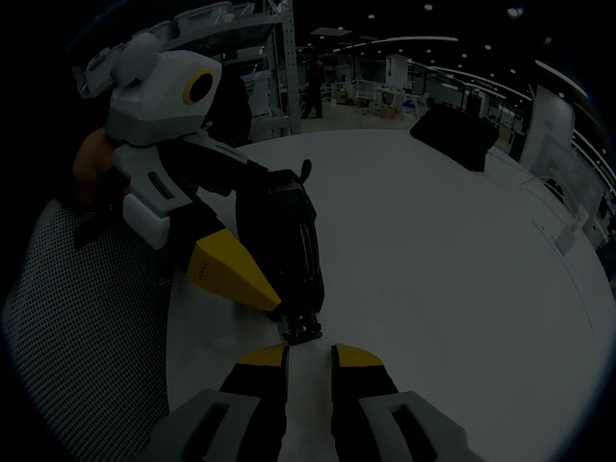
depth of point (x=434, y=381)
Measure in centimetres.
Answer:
9.6 cm.
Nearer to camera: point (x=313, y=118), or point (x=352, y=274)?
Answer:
Point (x=352, y=274).
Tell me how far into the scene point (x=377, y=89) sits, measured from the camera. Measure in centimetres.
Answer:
325.0 cm.
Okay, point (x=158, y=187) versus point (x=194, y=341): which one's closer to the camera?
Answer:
Point (x=158, y=187).
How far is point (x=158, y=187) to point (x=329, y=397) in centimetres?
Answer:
16.3 cm.
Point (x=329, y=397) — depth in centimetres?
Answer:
10.2 cm.
